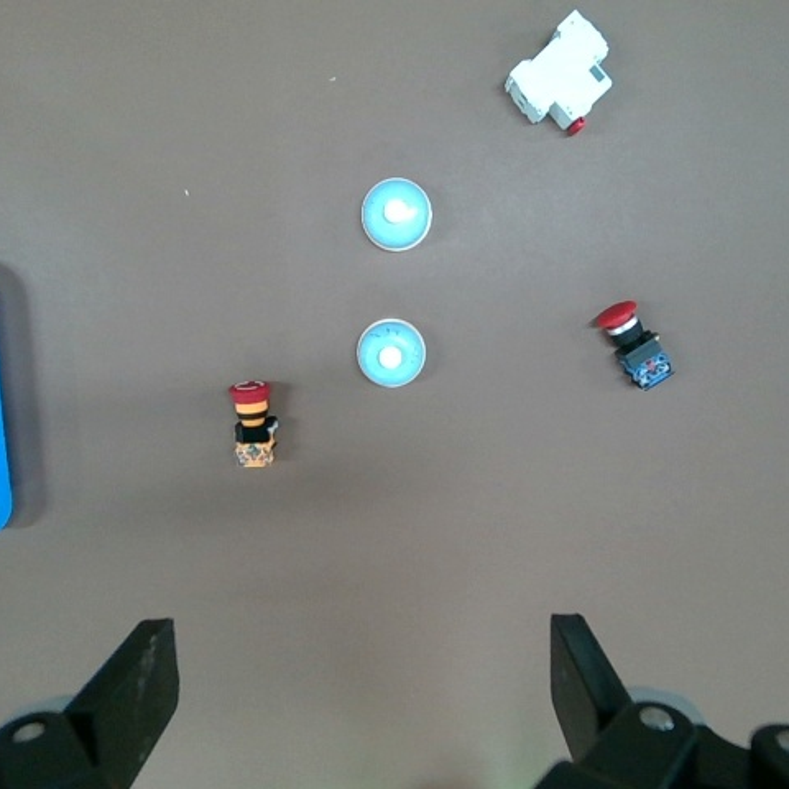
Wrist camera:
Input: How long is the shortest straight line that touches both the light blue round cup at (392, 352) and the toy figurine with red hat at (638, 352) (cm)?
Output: 15.7 cm
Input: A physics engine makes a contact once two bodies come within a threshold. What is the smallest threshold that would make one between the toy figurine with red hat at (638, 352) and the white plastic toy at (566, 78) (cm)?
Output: 15.3 cm
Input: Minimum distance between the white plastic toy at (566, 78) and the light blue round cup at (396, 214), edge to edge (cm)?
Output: 10.7 cm
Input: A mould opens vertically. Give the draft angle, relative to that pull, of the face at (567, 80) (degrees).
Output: 89 deg
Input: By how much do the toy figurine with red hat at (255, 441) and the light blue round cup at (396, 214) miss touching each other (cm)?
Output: 16.2 cm
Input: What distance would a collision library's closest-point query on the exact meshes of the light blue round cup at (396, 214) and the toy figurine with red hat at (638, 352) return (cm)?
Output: 17.4 cm
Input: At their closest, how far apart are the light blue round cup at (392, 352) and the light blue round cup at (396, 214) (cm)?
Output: 6.2 cm
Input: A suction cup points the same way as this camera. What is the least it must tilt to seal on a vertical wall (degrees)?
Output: 79 deg
